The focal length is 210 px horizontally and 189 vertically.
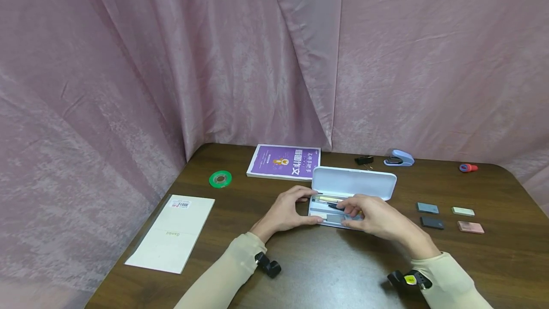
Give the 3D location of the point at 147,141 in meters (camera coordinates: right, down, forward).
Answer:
(-0.343, -0.039, 0.567)

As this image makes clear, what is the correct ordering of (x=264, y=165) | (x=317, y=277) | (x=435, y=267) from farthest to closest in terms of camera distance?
(x=264, y=165) > (x=317, y=277) > (x=435, y=267)

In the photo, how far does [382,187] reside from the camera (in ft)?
1.709

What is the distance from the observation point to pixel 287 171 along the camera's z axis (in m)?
0.654

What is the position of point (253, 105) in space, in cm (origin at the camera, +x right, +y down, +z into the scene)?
(-6.2, -16.3, 62.6)

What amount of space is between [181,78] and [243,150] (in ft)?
1.149

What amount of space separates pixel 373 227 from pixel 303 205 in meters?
0.201

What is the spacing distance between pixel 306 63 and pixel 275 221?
15.87 inches

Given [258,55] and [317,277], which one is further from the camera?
[258,55]

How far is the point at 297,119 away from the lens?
63.4 cm

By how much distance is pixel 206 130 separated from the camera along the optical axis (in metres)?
0.697

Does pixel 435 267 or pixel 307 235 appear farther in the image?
pixel 307 235

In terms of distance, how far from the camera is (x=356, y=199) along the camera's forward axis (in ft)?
1.506

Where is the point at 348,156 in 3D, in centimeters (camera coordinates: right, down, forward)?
(25.0, 0.7, 69.7)

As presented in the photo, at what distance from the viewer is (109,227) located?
50.9cm

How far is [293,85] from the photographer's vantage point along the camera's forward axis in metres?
0.541

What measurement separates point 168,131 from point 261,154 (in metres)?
0.301

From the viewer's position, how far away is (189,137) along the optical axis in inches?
26.09

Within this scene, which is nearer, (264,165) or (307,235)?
(307,235)

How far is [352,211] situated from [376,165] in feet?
0.732

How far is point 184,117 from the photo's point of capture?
0.605 m

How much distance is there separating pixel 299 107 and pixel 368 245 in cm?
42.8

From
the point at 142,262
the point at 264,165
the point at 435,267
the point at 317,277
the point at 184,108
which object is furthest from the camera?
the point at 264,165
